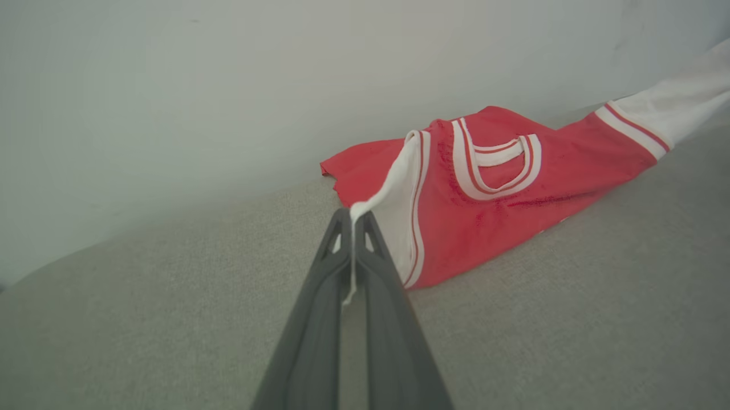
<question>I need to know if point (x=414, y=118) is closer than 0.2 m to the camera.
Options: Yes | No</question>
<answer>No</answer>
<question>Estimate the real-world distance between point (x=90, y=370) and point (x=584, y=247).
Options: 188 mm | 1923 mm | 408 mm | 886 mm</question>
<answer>408 mm</answer>
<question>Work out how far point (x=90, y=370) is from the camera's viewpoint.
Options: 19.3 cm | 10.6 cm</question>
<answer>19.3 cm</answer>
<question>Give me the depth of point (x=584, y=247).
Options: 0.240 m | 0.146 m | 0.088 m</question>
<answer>0.240 m</answer>
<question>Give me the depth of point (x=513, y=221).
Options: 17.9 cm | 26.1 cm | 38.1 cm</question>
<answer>26.1 cm</answer>
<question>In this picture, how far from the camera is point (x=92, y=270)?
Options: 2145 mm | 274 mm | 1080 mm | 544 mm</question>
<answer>274 mm</answer>
